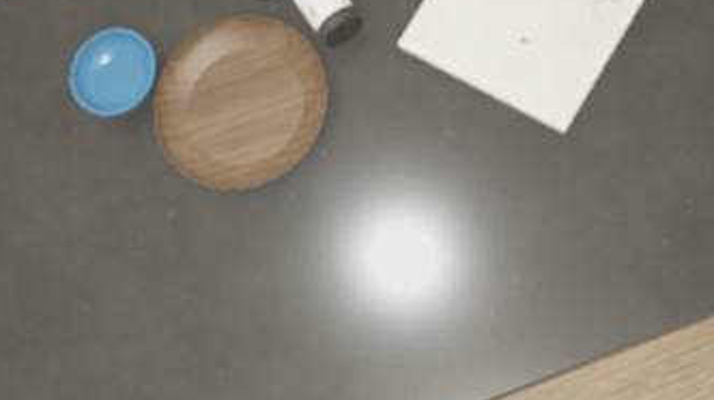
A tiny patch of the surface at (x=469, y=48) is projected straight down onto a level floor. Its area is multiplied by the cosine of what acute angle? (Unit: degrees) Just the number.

0

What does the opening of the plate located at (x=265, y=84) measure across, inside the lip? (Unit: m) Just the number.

0.177

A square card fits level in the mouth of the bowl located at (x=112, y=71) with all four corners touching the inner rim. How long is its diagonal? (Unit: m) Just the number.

0.086

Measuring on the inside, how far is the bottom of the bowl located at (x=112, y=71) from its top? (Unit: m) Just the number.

0.022

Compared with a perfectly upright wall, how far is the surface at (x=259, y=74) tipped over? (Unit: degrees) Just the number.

90

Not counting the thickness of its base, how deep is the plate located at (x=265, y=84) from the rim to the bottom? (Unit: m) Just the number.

0.018

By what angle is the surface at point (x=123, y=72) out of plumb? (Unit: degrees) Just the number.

90

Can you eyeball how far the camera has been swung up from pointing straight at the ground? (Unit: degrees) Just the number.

18

